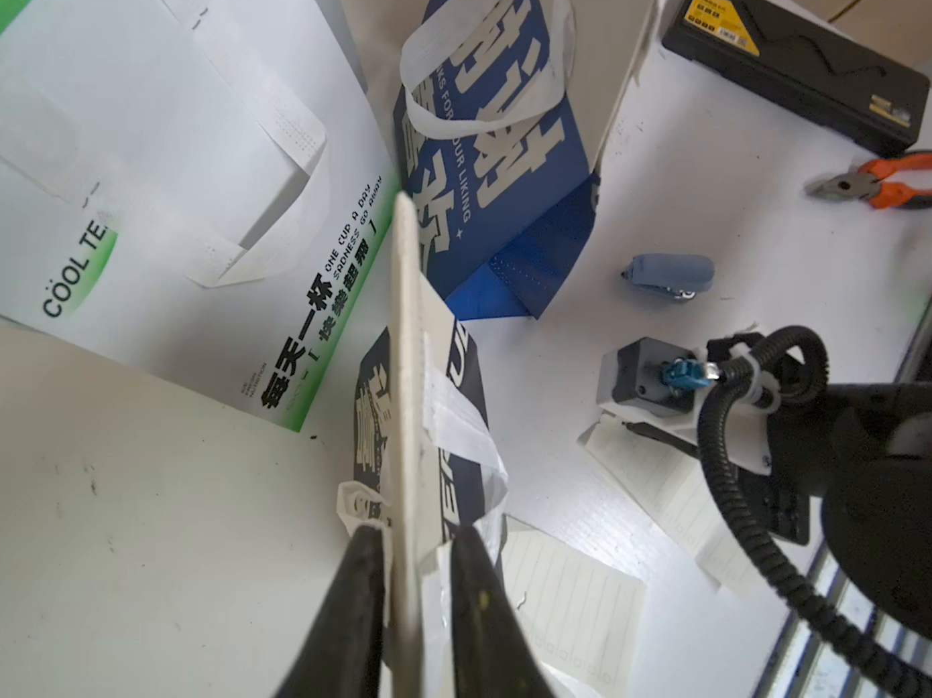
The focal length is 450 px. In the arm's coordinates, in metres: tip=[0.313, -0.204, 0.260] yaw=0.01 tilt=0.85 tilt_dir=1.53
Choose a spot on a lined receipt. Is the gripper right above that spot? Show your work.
Lined receipt: pixel (662, 475)
Where the gripper would land: (417, 548)
Offset right in the picture ≈ 0.201 m
Offset up in the picture ≈ 0.017 m
Picture right, in the arm's axes = (cos(yaw), sin(yaw)) = (cos(0.01), sin(0.01)) = (1.000, 0.010)
Picture up, in the arm's axes = (-sin(yaw), cos(yaw)) = (-0.010, 1.000)
Move = offset right * picture right + offset up * picture up = 0.201 * (1.000, 0.010) + 0.017 * (-0.010, 1.000) = (0.201, 0.019) m
New position = tip + move = (0.313, -0.204) + (0.201, 0.019) = (0.514, -0.185) m
Length of the move = sqrt(0.201^2 + 0.019^2) = 0.202 m
Lined up (within 0.02 m)? 0.202 >= 0.02, so no
